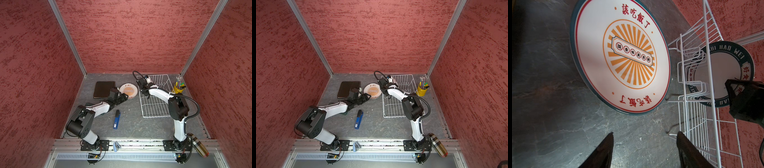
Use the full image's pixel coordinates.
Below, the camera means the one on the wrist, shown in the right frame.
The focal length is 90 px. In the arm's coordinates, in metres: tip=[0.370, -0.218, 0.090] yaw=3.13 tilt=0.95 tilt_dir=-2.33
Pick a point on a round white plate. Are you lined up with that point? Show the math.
Round white plate: pixel (620, 58)
Spot straight below the gripper: (609, 124)
Gap right in the picture ~ 0.007 m
Gap up in the picture ~ 0.103 m
Picture right, in the arm's axes = (cos(yaw), sin(yaw)) = (cos(3.13), sin(3.13)) = (-1.000, 0.012)
Picture up, in the arm's axes = (-sin(yaw), cos(yaw)) = (-0.012, -1.000)
Move = gap right * picture right + gap up * picture up = 0.007 * (-1.000, 0.012) + 0.103 * (-0.012, -1.000) = (-0.008, -0.103) m
New position = tip + move = (0.370, -0.218) + (-0.008, -0.103) = (0.362, -0.321) m
Distance to move = sqrt((-0.008)**2 + (-0.103)**2) = 0.103 m
Lined up (within 0.02 m)? 0.103 >= 0.02, so no
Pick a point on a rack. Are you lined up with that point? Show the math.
Rack: pixel (709, 73)
Spot straight below the gripper: (609, 124)
Gap right in the picture ~ 0.125 m
Gap up in the picture ~ 0.079 m
Picture right, in the arm's axes = (cos(yaw), sin(yaw)) = (cos(3.13), sin(3.13)) = (-1.000, 0.012)
Picture up, in the arm's axes = (-sin(yaw), cos(yaw)) = (-0.012, -1.000)
Move = gap right * picture right + gap up * picture up = 0.125 * (-1.000, 0.012) + 0.079 * (-0.012, -1.000) = (-0.126, -0.077) m
New position = tip + move = (0.370, -0.218) + (-0.126, -0.077) = (0.244, -0.295) m
Distance to move = sqrt((-0.126)**2 + (-0.077)**2) = 0.148 m
Lined up (within 0.02 m)? 0.148 >= 0.02, so no
